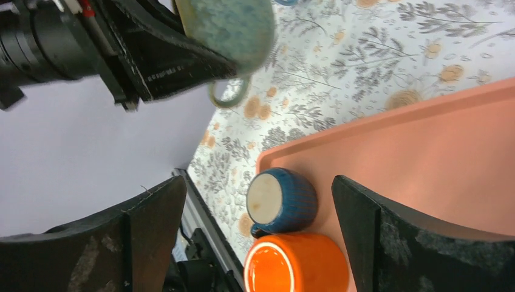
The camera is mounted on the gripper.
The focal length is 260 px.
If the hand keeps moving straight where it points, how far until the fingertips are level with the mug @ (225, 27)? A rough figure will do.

The approach-axis offset between the TCP and the mug @ (225, 27) is 135 mm.

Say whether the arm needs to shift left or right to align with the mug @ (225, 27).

Aligning the TCP with the mug @ (225, 27) requires a shift to the left.

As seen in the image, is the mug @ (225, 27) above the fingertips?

Yes.

